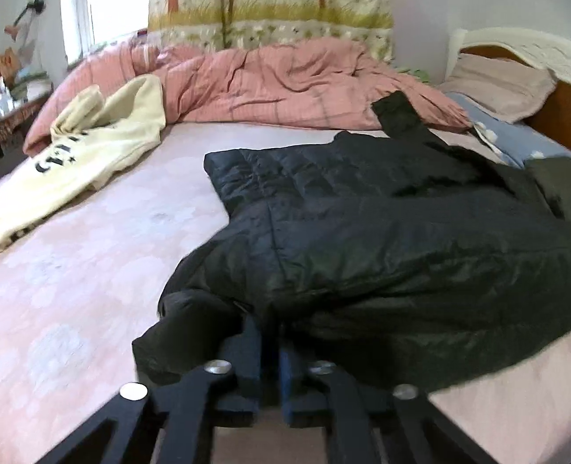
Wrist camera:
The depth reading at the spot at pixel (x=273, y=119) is 62.0 cm.
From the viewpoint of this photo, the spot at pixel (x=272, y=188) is 32.2 cm away.
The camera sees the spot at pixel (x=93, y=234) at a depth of 30.3 cm.
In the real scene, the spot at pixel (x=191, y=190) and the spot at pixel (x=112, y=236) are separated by 13.8 cm, point to point.
